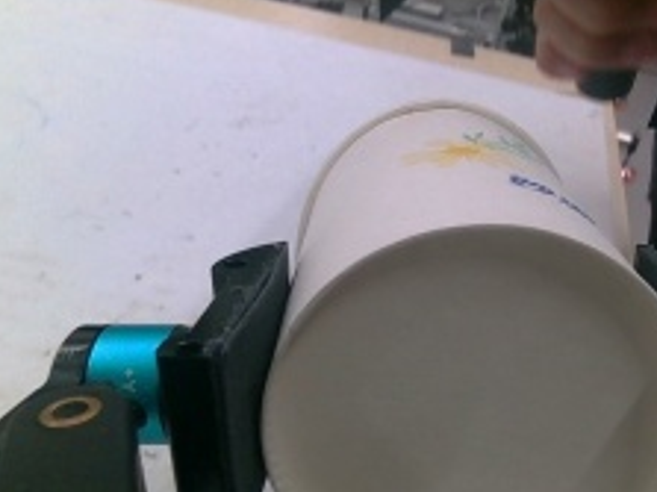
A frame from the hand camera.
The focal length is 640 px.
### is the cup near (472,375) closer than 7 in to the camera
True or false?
true

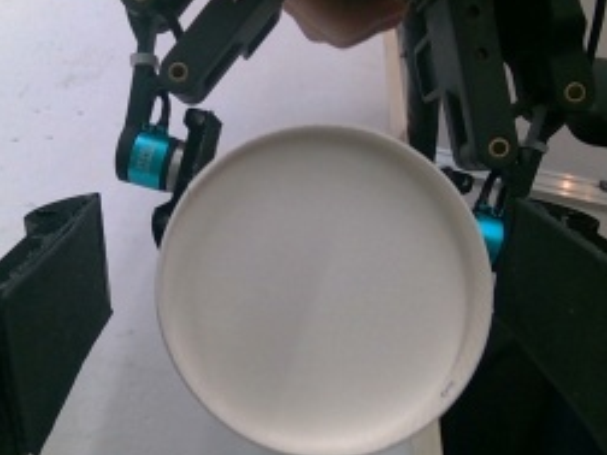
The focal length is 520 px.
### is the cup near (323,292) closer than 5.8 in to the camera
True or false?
true

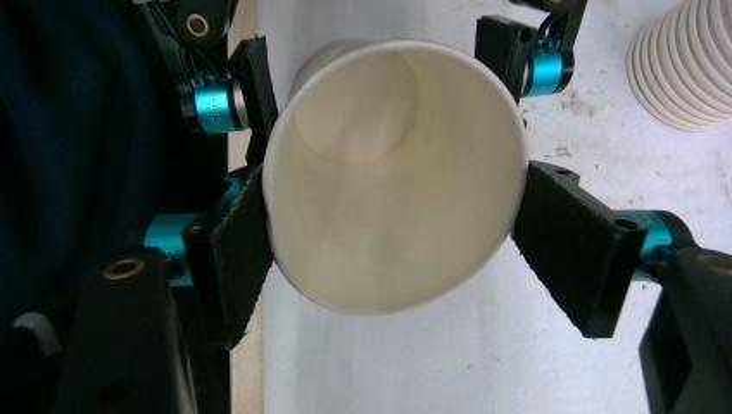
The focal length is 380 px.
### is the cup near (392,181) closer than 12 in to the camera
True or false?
true

